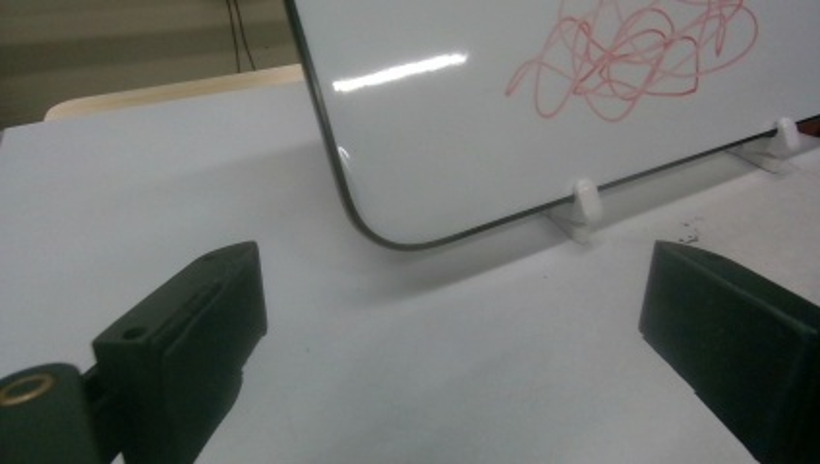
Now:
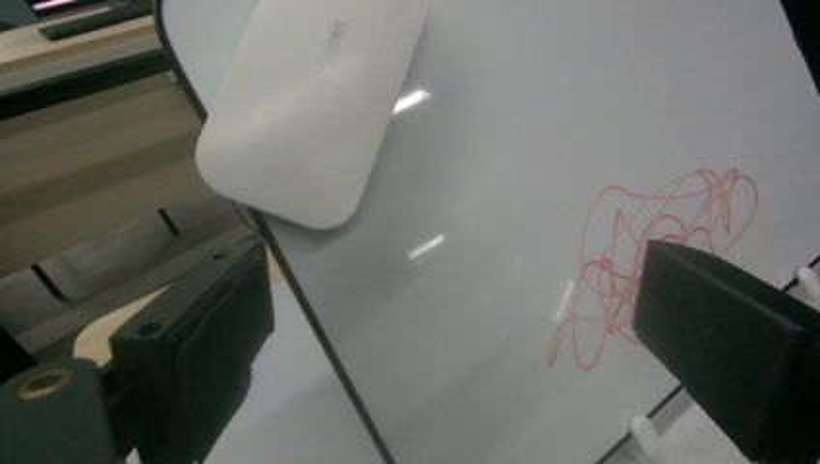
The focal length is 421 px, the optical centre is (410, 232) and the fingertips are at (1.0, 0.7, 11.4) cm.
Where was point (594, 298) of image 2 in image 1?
[565, 53]
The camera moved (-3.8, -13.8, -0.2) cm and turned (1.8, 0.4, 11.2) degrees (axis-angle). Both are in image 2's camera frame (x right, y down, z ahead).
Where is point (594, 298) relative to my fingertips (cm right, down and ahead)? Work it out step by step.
Same point in image 1: (565, 53)
Lens distortion: small
Corrected for the turn = (565, 53) rotated by (-1.8, -0.4, -11.2) degrees = (524, 43)
Shift in y = 43 - 298 = -255 px
Pixels from centre = 43 - 232 = -189 px
Depth = (focal length × move down - pixels from centre × move ahead) / shift = (421 × (-13.8) - (-189) × (-0.2)) / (-255) = (-5809.8 - 37.8) / (-255) = -5847.6 / (-255) = 22.9 cm
Right of the camera = (x - centre x) × depth / focal length = (594 - 410) × 22.9 / 421 = 10.0 cm
Down from the camera = (y - centre y) × depth / focal length = (298 - 232) × 22.9 / 421 = 3.6 cm
Offset = (right, down, depth) - fingertips = (10.0, 3.6, 22.9) - (1.0, 0.7, 11.4) = (9.0, 2.9, 11.5) cm
Between the fingers? no
